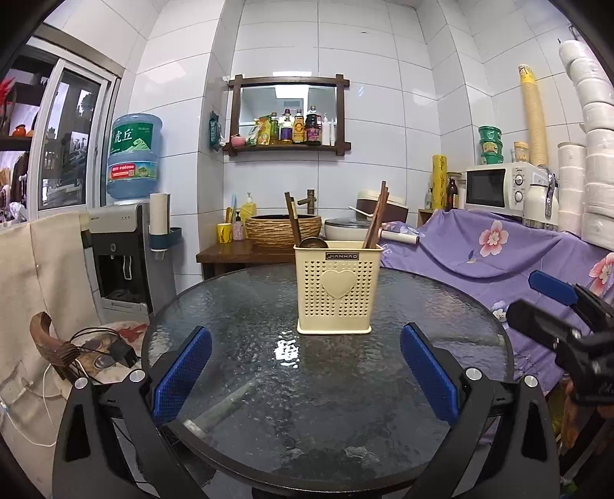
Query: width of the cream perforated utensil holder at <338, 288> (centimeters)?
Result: About 13.1 cm, judging by the image.
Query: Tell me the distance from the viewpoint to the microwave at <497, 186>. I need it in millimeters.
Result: Estimated at 800 mm.
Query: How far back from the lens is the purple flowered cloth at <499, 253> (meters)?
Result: About 0.697 m.
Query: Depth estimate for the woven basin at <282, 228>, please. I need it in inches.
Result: About 40.3 in.
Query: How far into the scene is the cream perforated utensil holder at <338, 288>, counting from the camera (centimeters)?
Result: 38.0 cm from the camera.
